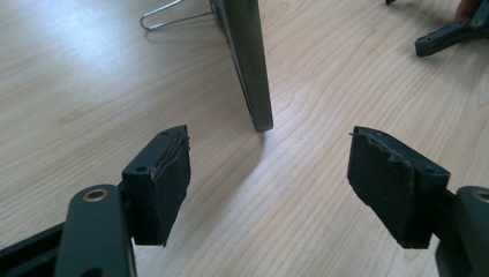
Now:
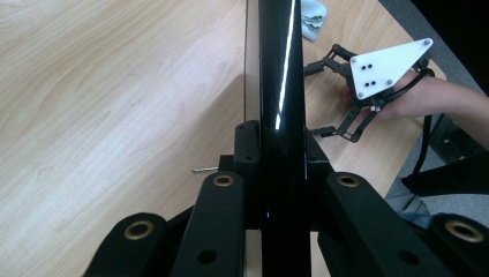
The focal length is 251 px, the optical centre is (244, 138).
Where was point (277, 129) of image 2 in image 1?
moved
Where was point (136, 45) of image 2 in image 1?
out of view
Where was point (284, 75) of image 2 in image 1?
moved
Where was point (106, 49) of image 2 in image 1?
out of view
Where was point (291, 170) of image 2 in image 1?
moved
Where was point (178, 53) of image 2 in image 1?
out of view
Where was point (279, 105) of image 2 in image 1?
moved
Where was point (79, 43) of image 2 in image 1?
out of view
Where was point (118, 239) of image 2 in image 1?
on the gripper
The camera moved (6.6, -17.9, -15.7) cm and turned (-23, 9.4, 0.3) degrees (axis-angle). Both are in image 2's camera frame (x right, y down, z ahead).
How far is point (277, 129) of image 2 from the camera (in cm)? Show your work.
Same point in image 1: it moved, so can't triangulate
Depth by eye ≈ 7.9 cm
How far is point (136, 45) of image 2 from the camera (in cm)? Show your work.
Same point in image 1: out of view, so can't triangulate
Depth by eye ≈ 34.4 cm
